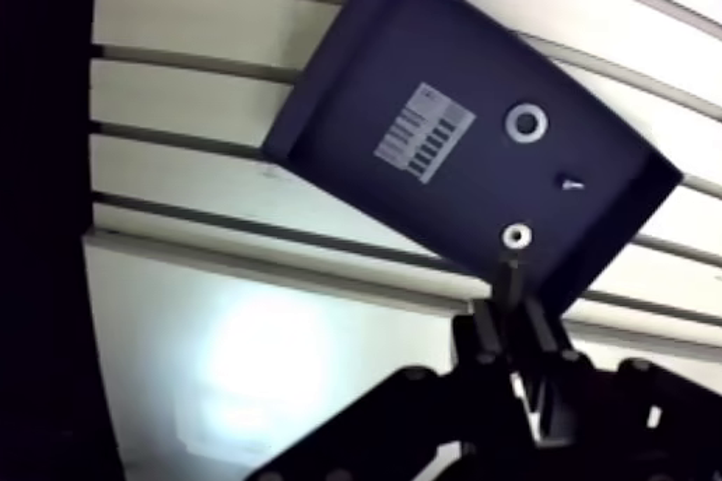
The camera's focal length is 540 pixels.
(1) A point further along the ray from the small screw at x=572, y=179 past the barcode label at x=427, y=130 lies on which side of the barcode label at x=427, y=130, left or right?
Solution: left
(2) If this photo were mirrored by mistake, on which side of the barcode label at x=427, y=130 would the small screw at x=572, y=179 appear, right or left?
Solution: left
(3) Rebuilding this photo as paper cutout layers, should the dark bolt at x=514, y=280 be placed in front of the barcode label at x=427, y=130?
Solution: yes
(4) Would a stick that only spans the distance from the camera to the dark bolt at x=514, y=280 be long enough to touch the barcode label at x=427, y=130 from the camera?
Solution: no
